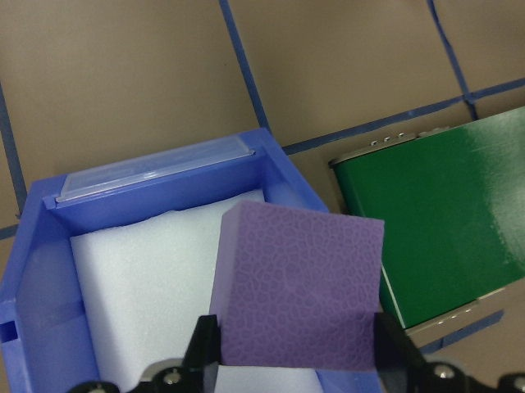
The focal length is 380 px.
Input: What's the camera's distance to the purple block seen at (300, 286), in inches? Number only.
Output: 5.6
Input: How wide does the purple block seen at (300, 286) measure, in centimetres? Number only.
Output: 6.6
